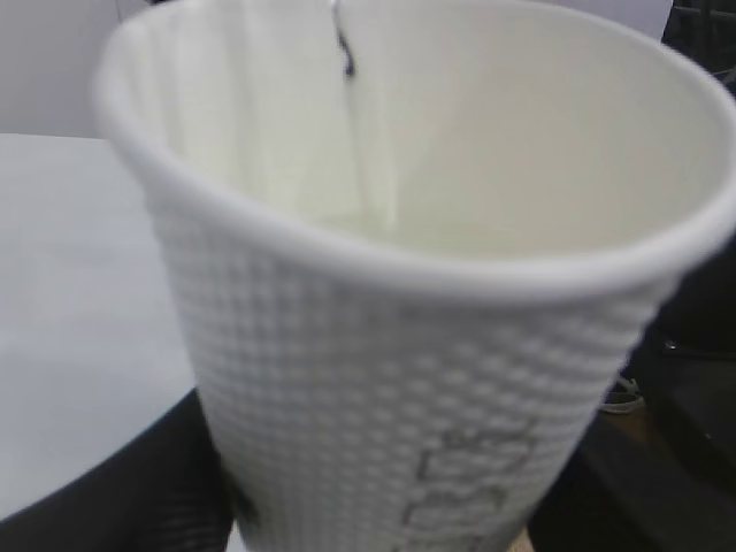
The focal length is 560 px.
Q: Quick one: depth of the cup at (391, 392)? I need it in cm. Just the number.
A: 6.3
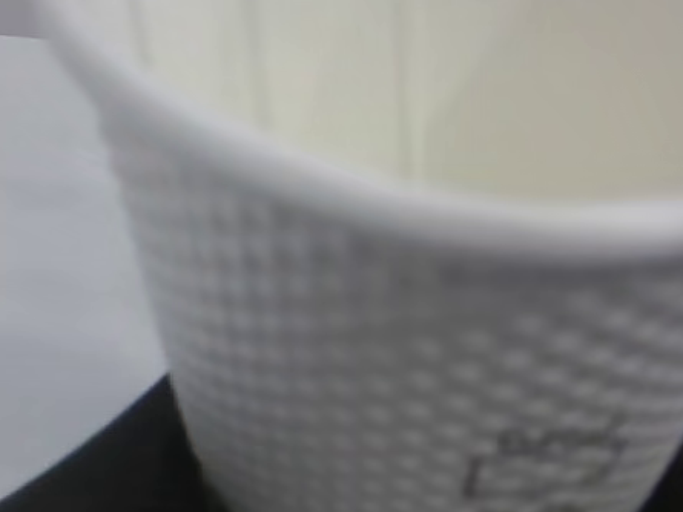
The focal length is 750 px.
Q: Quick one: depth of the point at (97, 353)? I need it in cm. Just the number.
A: 34.9
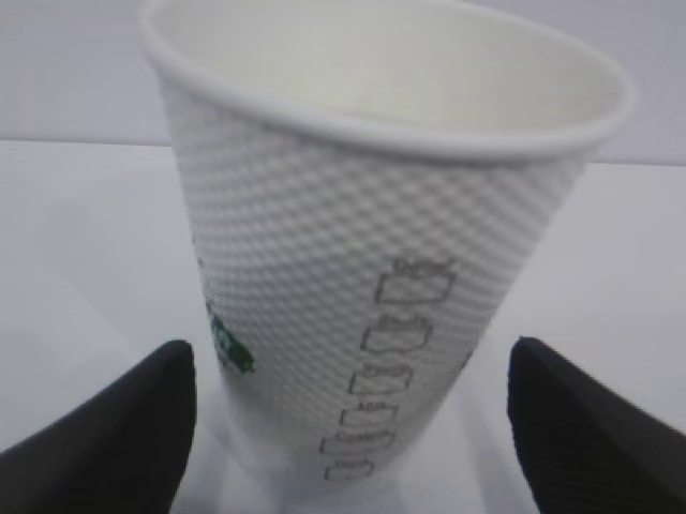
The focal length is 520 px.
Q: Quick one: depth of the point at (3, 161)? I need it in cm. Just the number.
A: 26.9
